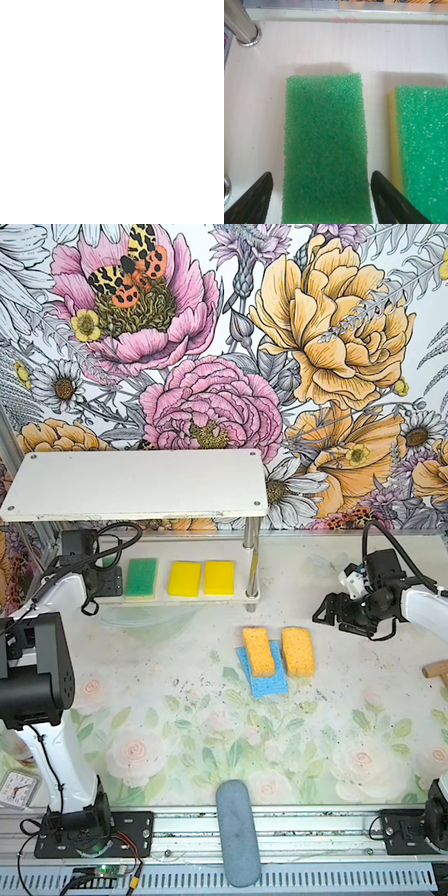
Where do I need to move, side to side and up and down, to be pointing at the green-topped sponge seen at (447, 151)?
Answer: right by 0.094 m; up by 0.018 m
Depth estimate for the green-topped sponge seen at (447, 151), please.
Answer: 0.094 m
